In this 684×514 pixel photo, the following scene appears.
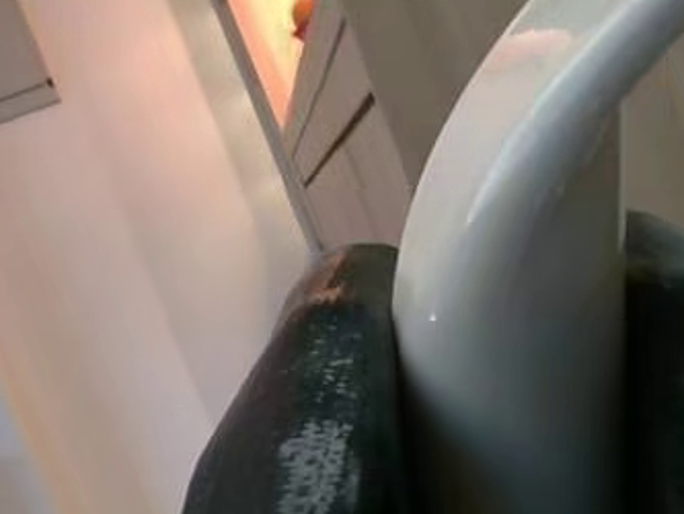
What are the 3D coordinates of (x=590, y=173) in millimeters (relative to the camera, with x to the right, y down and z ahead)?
(19, -6, 62)

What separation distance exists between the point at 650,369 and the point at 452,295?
17 millimetres

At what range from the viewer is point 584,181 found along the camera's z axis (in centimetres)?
6.2

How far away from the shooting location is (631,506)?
6.8 cm

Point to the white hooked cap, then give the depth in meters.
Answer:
(570, 208), 0.061 meters

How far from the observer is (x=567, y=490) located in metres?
0.07

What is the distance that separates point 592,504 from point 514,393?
0.01 metres

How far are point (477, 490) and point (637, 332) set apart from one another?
0.02 m

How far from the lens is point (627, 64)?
60 millimetres

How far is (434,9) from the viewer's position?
927 millimetres

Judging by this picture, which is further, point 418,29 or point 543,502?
point 418,29

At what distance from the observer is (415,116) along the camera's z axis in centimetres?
92.1

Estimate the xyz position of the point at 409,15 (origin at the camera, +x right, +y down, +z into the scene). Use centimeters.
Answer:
(7.6, -26.8, 92.6)

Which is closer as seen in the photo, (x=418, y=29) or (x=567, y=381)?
(x=567, y=381)

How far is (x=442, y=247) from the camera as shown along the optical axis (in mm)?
65

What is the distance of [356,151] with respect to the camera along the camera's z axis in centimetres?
119.5
